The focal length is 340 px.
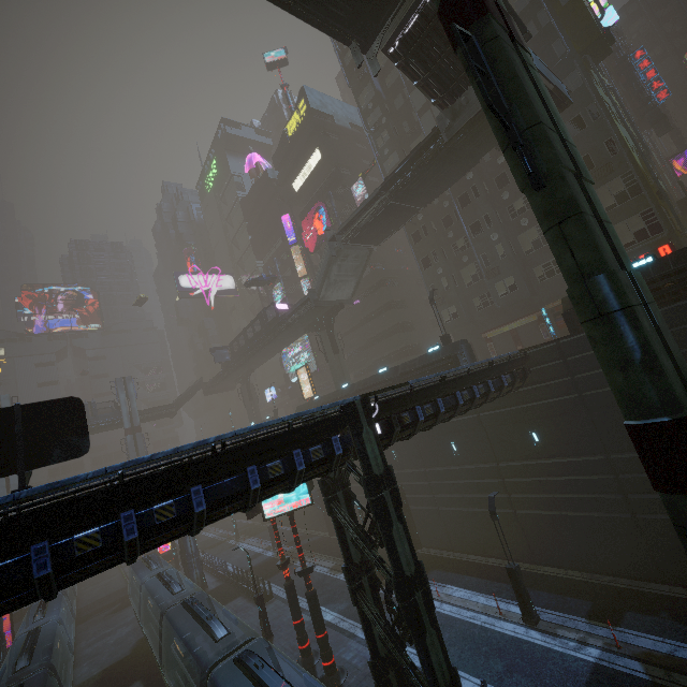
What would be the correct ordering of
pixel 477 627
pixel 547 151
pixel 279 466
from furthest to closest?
pixel 477 627 → pixel 279 466 → pixel 547 151

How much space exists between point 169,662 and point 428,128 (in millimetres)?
44062

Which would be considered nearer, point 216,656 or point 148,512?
point 148,512

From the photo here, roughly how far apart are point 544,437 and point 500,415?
251 cm

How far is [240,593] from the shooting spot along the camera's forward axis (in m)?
29.1

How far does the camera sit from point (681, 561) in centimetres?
1538

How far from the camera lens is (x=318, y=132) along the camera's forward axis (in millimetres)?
48969

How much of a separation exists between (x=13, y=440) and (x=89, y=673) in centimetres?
2857

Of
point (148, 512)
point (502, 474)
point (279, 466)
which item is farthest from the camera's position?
point (502, 474)

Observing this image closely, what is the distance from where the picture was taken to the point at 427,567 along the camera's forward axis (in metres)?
23.8

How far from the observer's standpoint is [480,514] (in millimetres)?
22672

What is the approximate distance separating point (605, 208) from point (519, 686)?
28.6 m

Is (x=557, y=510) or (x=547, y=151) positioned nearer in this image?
(x=547, y=151)

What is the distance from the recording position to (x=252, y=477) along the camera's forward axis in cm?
854

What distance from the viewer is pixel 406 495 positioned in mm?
27734

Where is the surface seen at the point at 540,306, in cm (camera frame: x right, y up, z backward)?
(1658, 312, -2892)

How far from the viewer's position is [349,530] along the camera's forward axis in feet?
38.2

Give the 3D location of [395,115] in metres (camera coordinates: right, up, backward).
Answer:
(5.76, 25.23, -38.00)

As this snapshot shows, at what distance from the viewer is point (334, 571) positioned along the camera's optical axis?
2769cm

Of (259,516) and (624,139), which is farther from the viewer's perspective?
(259,516)

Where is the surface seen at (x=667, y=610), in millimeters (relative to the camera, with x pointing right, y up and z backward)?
(13588, -11199, -14422)

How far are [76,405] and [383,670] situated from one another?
13441 mm

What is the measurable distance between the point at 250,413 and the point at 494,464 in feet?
145
